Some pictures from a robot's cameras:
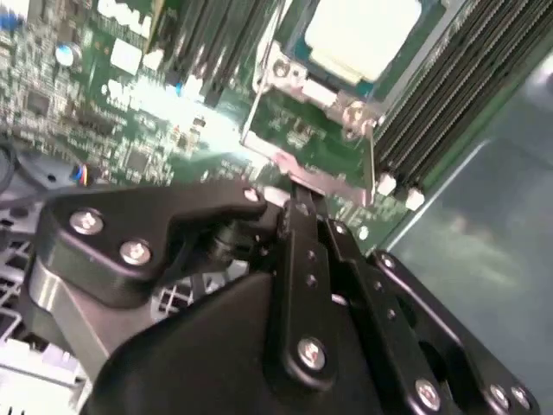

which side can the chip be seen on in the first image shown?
left
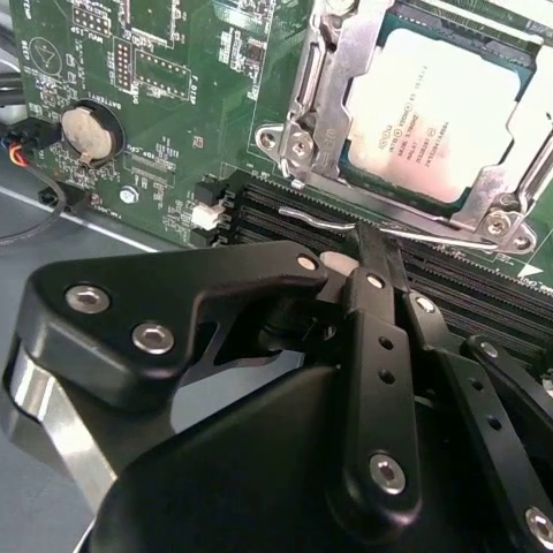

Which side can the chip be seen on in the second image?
right
